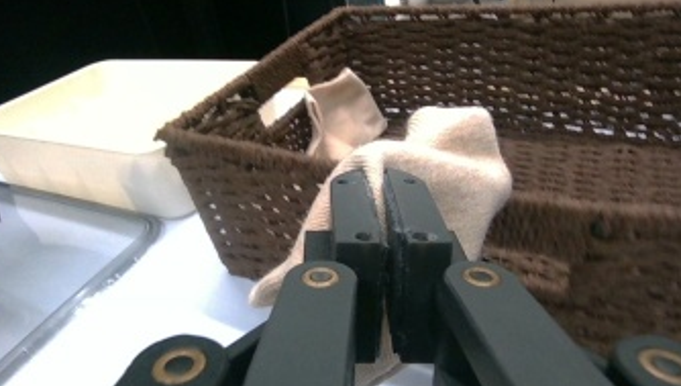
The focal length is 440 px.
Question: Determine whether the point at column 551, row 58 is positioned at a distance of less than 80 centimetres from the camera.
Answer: Yes.

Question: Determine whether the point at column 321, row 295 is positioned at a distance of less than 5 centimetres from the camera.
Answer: No.

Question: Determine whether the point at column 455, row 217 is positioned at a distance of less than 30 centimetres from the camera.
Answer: Yes.

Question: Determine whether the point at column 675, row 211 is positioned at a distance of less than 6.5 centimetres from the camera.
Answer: No.

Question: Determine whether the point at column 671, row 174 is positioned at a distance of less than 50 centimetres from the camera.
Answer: Yes.

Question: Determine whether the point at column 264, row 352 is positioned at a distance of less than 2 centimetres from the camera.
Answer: No.

